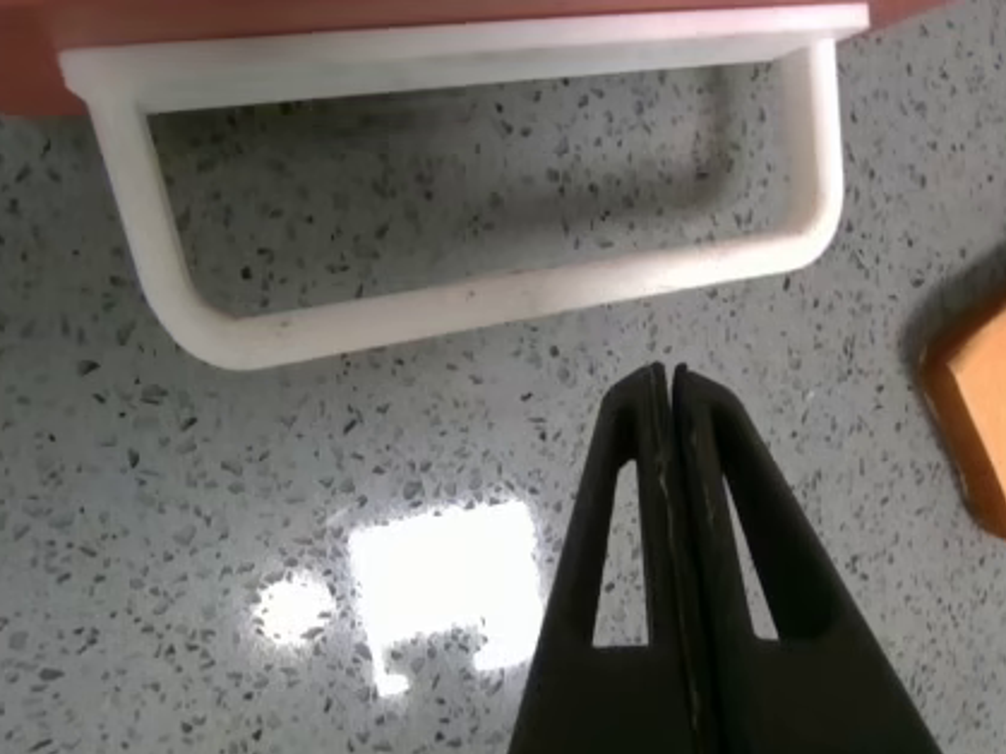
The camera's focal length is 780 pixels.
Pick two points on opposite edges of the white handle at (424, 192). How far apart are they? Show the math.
Actual size ≈ 14.6 cm
Endpoints: (121, 212), (842, 165)
Apparent size = √((842 - 121)² + (212 - 165)²) = 723 px
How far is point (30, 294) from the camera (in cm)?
16.4
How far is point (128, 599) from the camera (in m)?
0.182
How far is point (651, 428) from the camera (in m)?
0.105
